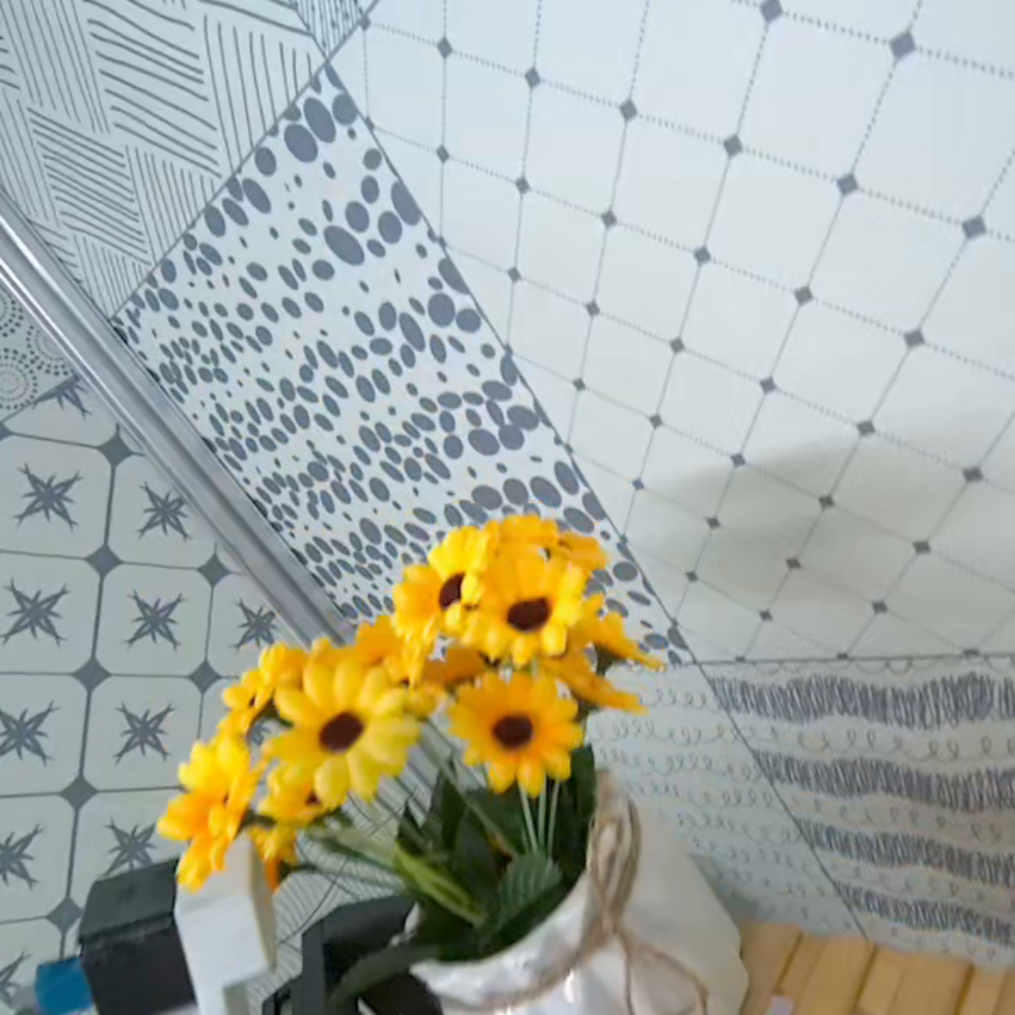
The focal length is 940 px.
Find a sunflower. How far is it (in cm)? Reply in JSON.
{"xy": [513, 717], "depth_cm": 26.1}
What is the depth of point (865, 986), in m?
0.296
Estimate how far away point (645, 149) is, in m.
0.352
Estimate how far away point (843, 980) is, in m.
0.302
